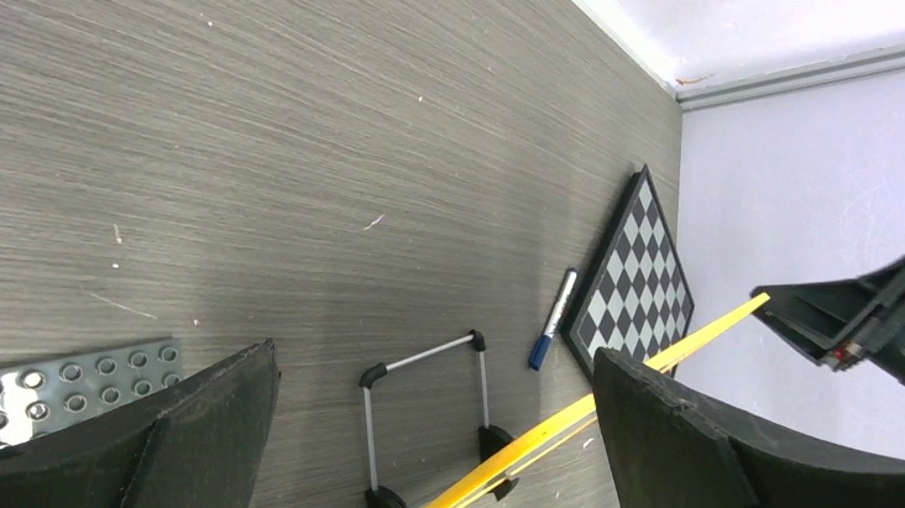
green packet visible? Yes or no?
No.
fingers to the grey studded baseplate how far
Roughly 0.234 m.
